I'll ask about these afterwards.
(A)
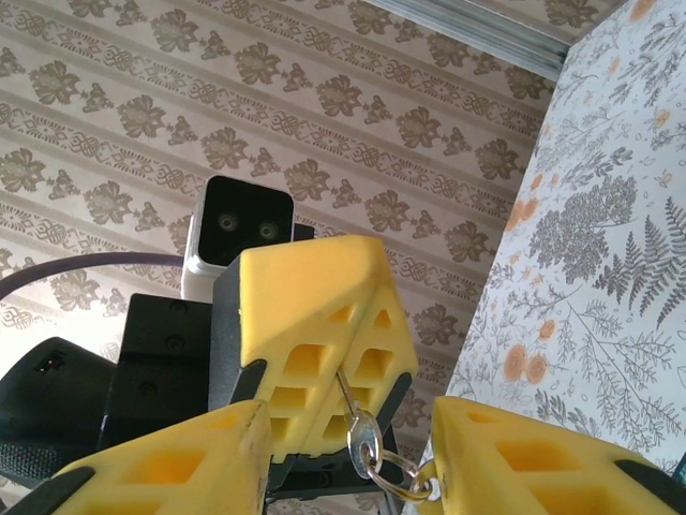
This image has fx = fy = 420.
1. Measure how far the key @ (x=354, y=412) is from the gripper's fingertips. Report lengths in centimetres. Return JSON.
{"result_cm": 1.5}
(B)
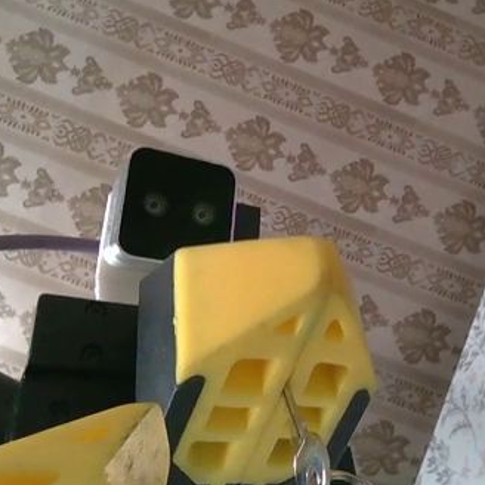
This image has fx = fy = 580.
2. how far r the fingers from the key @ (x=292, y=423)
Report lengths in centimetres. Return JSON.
{"result_cm": 4.6}
